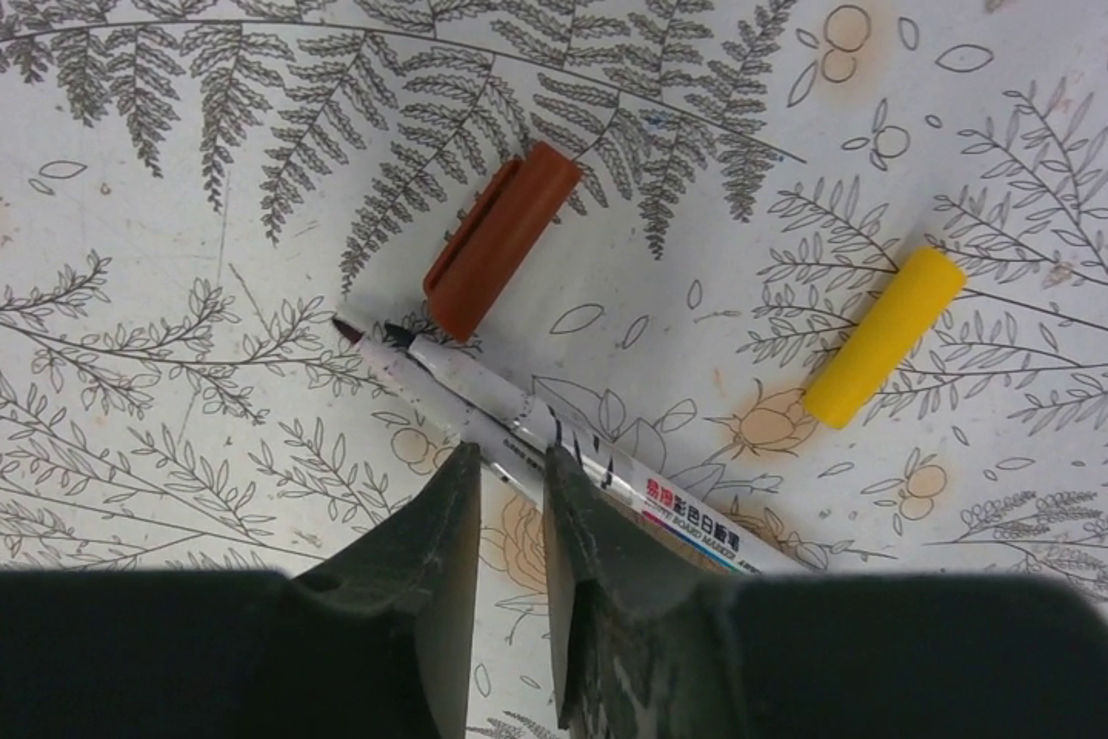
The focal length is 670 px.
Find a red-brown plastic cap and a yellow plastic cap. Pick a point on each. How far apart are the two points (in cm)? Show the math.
Red-brown plastic cap: at (500, 239), depth ≈ 13.1 cm
Yellow plastic cap: at (884, 336), depth ≈ 14.2 cm
Difference in the image plane ≈ 8.4 cm
Depth difference = 14.2 − 13.1 = 1.1 cm
Straight-line distance = √(difference in the image plane² + depth difference²) = √(8.4² + 1.1²) = 8.5 cm
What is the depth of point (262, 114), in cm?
12.9
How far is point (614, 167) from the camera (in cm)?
13.4
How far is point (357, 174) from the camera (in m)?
0.134
